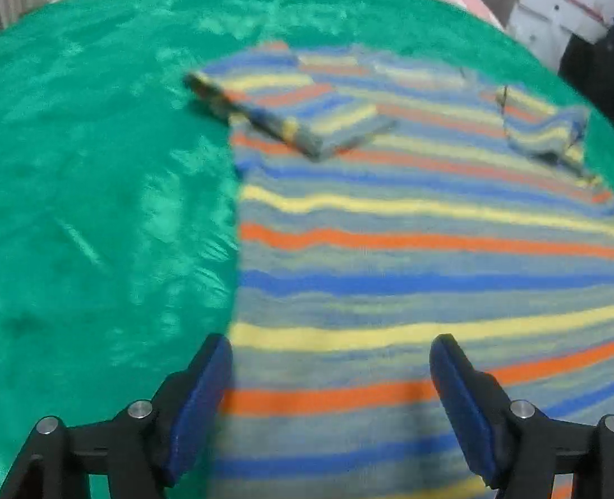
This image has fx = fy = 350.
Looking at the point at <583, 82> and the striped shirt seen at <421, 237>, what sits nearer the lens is the striped shirt seen at <421, 237>.
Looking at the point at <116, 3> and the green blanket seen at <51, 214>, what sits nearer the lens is the green blanket seen at <51, 214>.
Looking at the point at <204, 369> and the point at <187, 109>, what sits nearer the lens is the point at <204, 369>.
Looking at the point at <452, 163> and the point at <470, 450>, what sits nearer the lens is the point at <470, 450>.
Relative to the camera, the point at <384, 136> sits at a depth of 10.4 in.
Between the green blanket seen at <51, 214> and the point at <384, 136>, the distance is 10.0 in.
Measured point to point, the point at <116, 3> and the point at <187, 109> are 22.8 in apart.
